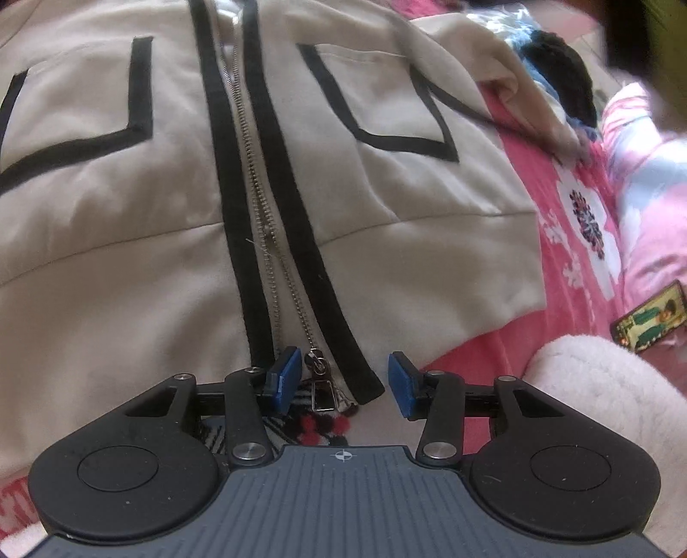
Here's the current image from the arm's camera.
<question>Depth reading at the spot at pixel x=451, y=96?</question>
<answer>~24 cm</answer>
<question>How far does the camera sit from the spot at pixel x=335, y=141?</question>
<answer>~17 cm</answer>
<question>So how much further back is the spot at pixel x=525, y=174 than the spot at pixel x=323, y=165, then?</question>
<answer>~17 cm</answer>
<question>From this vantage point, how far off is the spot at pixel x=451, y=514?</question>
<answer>~4 cm</answer>
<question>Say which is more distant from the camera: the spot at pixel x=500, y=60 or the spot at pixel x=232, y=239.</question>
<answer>The spot at pixel x=500, y=60</answer>
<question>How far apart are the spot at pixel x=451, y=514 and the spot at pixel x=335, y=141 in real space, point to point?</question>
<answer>~17 cm</answer>
